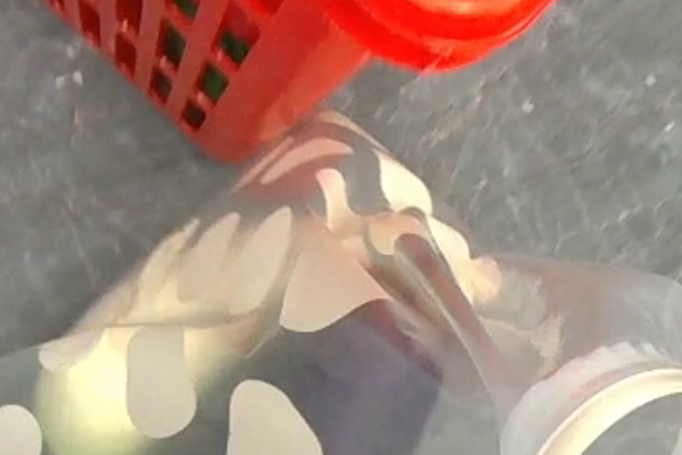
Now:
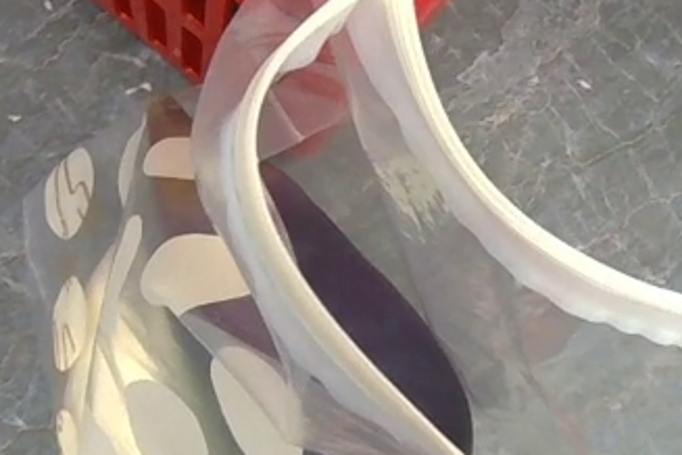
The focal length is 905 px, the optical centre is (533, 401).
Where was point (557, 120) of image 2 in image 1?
[497, 140]
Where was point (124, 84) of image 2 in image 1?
[53, 73]
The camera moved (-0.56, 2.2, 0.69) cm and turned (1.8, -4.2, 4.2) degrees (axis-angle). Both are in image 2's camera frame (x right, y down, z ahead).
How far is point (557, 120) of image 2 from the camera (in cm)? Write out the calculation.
Match in image 1: (497, 140)
Lens distortion: small
With the camera's turn undone = (497, 140) rotated by (-1.8, 4.2, -4.2) degrees = (546, 172)
Parallax in y = 172 − 120 = 52 px
Pixels from centre = 172 − 401 = -229 px
Depth = (focal length × move down − pixels from centre × move ahead) ÷ parallax = (905 × 2.2 − (-229) × 0.69) ÷ 52 = (1991 − (-158.01)) ÷ 52 = 2149.01 ÷ 52 = 41.3 cm
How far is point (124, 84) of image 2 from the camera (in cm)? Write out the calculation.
Match in image 1: (53, 73)
Lens distortion: small
With the camera's turn undone = (53, 73) rotated by (-1.8, 4.2, -4.2) degrees = (119, 148)
Parallax in y = 148 − 84 = 64 px
Pixels from centre = 148 − 401 = -253 px
Depth = (focal length × move down − pixels from centre × move ahead) ÷ parallax = (905 × 2.2 − (-253) × 0.69) ÷ 64 = (1991 − (-174.57)) ÷ 64 = 2165.57 ÷ 64 = 33.8 cm
